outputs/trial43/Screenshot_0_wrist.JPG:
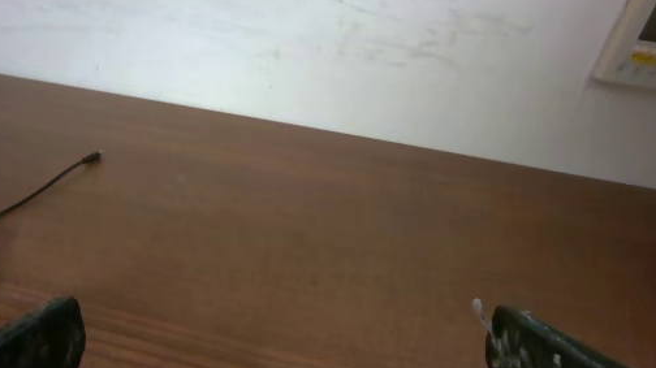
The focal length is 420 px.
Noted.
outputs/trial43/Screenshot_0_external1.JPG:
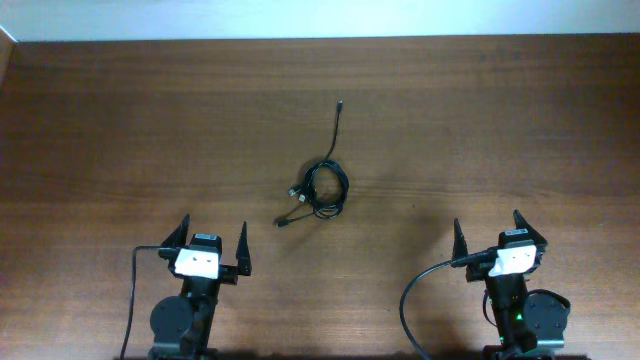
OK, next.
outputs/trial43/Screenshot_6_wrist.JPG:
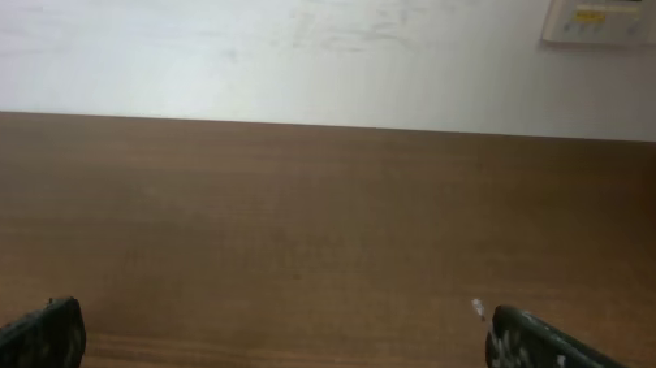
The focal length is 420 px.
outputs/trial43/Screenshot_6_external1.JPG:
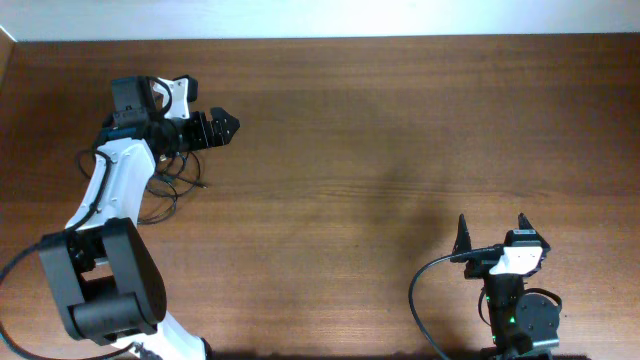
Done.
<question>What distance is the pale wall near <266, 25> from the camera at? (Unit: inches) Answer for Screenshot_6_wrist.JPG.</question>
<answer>21.8 in.</answer>
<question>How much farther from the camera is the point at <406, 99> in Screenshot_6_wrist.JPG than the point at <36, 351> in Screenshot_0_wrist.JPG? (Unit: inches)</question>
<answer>21.7 in.</answer>
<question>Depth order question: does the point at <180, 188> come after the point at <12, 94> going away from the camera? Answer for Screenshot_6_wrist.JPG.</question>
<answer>No.</answer>
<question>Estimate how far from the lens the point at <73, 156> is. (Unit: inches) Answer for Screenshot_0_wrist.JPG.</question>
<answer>17.5 in.</answer>
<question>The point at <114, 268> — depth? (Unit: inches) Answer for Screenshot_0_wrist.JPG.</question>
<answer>12.6 in.</answer>
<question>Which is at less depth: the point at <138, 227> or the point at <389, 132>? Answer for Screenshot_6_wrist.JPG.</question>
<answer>The point at <138, 227>.</answer>
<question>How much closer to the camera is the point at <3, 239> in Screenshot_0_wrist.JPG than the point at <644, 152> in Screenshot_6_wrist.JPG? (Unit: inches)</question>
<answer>12.8 in.</answer>
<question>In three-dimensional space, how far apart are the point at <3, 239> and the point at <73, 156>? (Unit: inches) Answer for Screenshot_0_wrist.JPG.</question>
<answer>5.8 in.</answer>
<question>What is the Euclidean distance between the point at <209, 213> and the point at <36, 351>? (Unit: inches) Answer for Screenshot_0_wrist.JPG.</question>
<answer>13.2 in.</answer>
